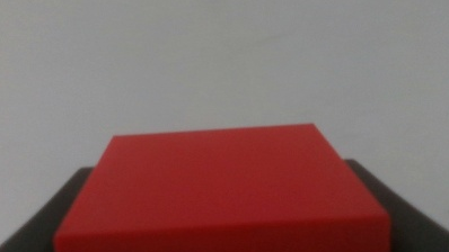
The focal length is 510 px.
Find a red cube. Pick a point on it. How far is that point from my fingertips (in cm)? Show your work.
Where the fingertips would meet: pixel (229, 199), depth ≈ 11.9 cm
Red cube: pixel (226, 203), depth ≈ 8.6 cm
Forward = object depth − fingertip depth = 8.6 − 11.9 = -3.3 cm
Right of the fingertips ≈ -0.2 cm
Down from the fingertips ≈ -0.7 cm
Distance = √(forward² + right² + down²) = √((-3.3)² + (-0.2)² + (-0.7)²) = 3.4 cm
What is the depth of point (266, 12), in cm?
23.3
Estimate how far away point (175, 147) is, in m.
0.120
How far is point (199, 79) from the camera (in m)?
0.238
